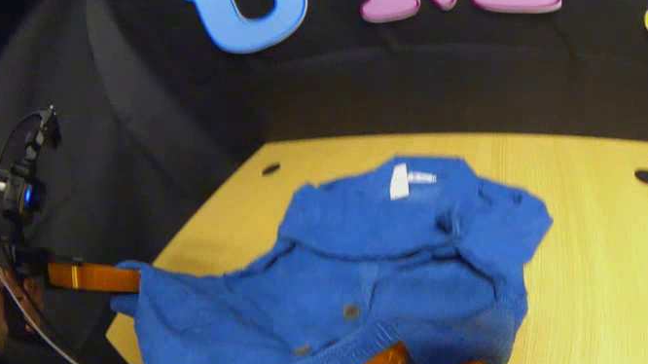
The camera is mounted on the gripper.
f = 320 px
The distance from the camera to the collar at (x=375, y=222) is 48.4 cm.
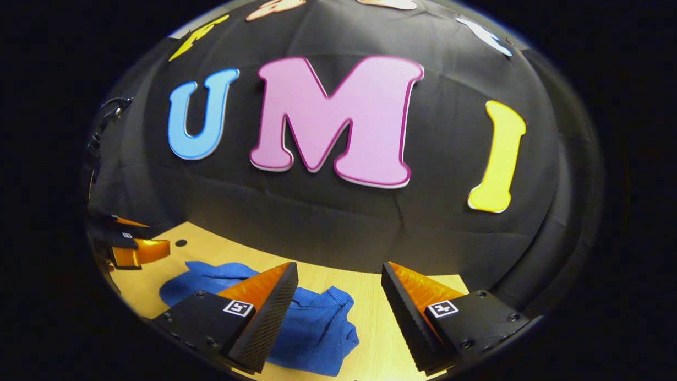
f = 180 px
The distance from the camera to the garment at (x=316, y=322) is 26.5 cm.
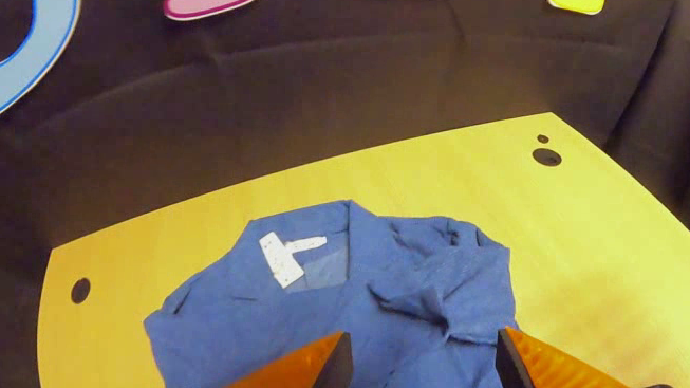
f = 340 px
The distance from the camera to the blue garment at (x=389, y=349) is 30.9 cm.
